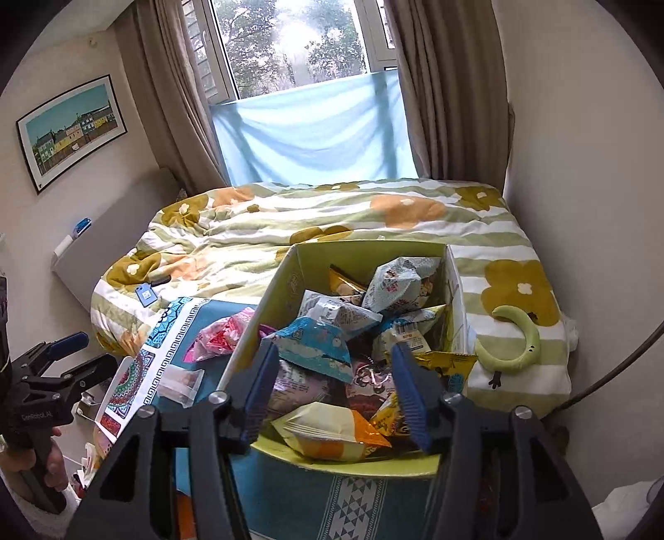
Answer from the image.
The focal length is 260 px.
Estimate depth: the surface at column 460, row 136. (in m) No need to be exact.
1.02
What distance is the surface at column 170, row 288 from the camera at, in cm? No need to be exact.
92
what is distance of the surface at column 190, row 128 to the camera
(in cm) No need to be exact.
114
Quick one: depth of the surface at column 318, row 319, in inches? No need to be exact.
11
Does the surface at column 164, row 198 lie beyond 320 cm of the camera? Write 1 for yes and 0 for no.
0
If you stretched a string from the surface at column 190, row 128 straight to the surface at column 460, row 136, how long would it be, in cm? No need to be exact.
152
